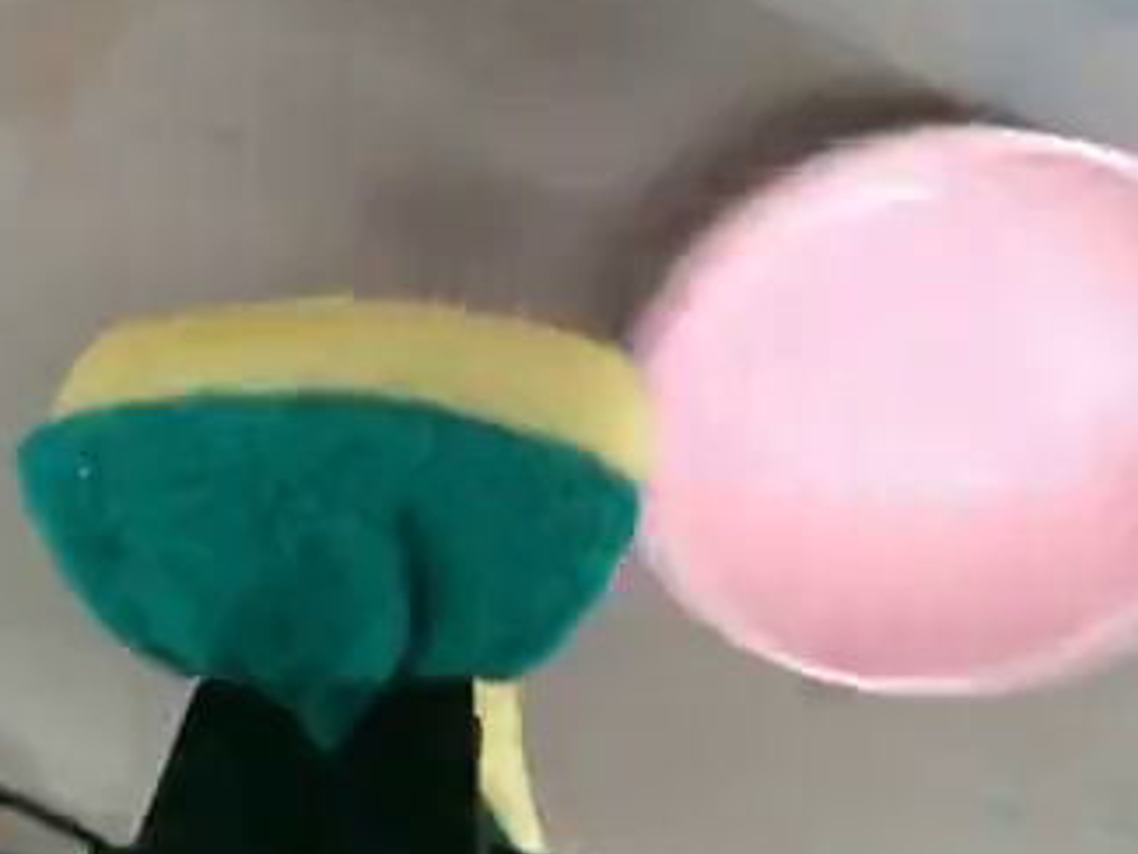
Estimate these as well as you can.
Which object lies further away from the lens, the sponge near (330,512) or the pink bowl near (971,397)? The pink bowl
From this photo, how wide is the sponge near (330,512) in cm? About 6.2 cm
